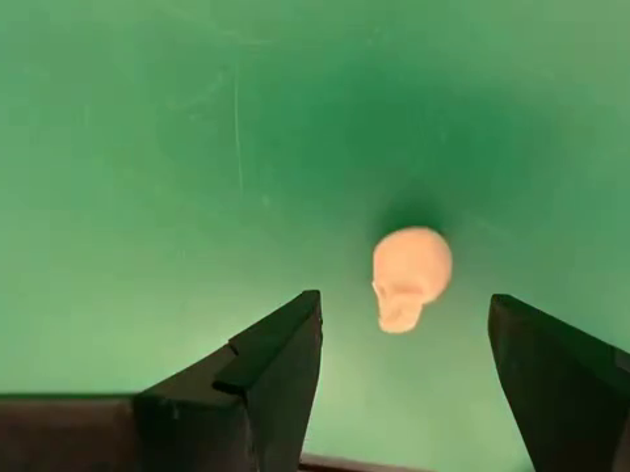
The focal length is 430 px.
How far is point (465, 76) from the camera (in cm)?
10.5
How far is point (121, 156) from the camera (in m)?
0.117
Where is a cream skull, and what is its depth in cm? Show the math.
Location: (411, 277)
Opposite edges: (412, 227), (412, 329)
Size in the image = 329 - 227 = 102 px
Actual size ≈ 3.0 cm
Depth = focal length · actual size / size in the image = 430 · 3.0 / 102 = 12.6 cm
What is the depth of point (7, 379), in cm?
16.2
